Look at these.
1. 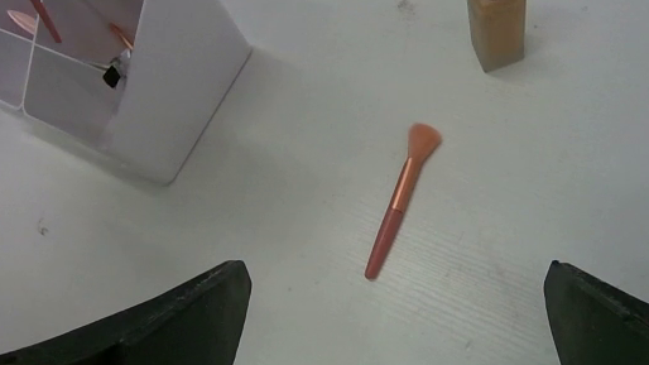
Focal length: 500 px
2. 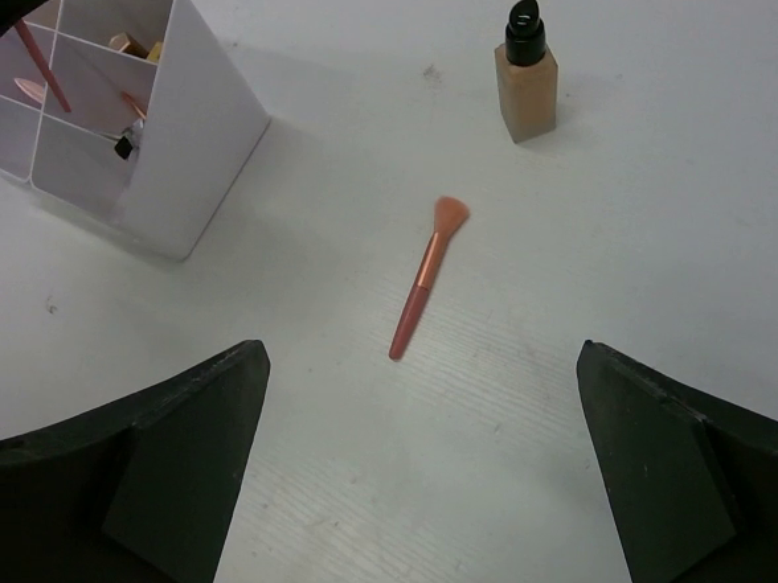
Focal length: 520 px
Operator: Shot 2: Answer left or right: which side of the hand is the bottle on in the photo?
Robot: Right
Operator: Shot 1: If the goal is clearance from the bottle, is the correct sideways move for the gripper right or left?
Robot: Left
